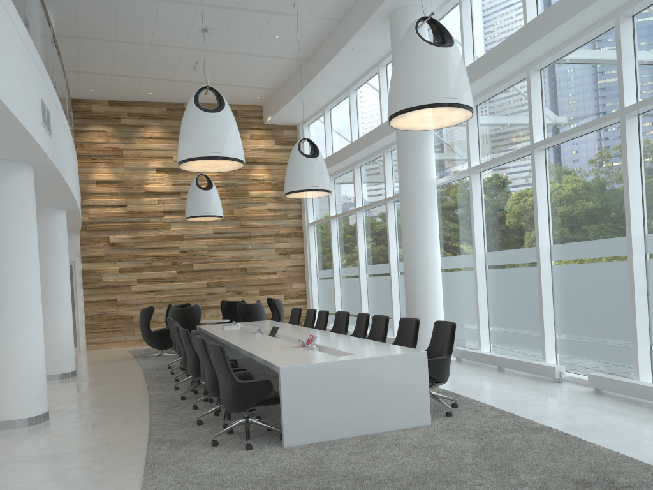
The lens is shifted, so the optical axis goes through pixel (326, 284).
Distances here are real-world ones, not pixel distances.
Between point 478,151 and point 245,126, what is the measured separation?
888 cm

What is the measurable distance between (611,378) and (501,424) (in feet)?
5.88

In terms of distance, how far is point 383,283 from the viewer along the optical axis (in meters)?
13.0

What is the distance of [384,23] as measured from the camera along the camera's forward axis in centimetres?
1040

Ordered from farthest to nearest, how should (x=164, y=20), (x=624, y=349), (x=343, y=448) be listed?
1. (x=164, y=20)
2. (x=624, y=349)
3. (x=343, y=448)

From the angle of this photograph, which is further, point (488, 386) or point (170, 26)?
point (170, 26)

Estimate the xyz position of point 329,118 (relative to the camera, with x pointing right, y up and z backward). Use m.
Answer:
(0.08, 4.46, -15.20)

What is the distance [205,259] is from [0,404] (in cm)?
974

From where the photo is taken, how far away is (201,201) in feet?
41.9

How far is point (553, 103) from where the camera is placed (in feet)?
24.8

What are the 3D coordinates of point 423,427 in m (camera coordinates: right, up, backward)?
(0.95, -1.39, -5.52)

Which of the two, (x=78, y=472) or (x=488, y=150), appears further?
(x=488, y=150)

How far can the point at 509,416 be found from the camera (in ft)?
18.7

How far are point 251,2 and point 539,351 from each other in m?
7.95

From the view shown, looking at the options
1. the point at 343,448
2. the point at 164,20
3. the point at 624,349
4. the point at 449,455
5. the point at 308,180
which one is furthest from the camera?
the point at 164,20

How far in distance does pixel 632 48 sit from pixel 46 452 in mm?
7434

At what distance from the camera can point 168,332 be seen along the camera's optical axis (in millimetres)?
12469

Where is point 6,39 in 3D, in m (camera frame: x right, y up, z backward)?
(-2.74, 2.09, -4.85)

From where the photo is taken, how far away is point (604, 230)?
22.4 ft

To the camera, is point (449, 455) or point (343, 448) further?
point (343, 448)

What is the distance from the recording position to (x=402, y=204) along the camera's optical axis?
998 cm

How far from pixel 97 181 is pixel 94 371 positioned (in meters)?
6.39

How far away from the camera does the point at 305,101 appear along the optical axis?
14611mm
